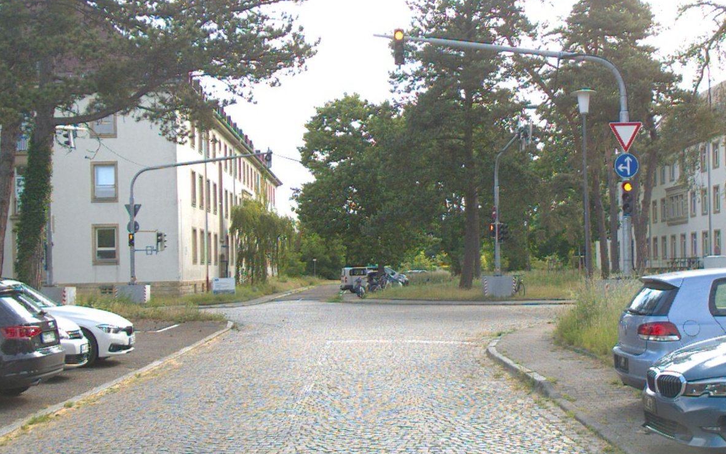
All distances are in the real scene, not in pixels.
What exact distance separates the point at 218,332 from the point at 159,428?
1692 centimetres

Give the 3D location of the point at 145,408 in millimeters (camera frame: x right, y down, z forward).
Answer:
(-2616, 2075, 12028)

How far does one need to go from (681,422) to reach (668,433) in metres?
0.18

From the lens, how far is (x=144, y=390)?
14.1 metres

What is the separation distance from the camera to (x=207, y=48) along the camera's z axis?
29.1m

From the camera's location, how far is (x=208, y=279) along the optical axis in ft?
223

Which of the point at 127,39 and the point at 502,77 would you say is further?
the point at 502,77

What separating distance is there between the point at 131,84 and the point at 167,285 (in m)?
27.2

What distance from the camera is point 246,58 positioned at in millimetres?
30129

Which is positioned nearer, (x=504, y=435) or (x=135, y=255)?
(x=504, y=435)

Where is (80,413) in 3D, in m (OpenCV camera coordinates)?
(-3.41, 2.16, 12.15)

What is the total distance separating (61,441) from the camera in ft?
32.2

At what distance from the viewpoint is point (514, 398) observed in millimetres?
12269

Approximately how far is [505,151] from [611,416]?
37.1 meters

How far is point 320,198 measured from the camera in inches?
2653

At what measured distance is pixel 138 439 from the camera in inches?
377

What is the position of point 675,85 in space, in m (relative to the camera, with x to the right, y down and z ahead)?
(14.38, -6.21, 45.29)

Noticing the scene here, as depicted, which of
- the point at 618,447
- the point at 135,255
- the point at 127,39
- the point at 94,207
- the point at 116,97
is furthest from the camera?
the point at 94,207

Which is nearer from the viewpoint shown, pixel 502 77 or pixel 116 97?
pixel 116 97

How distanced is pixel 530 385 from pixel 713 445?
5889 mm

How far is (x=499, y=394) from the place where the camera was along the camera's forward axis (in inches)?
493

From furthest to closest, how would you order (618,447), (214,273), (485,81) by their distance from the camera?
(214,273)
(485,81)
(618,447)

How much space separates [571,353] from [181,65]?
1478cm
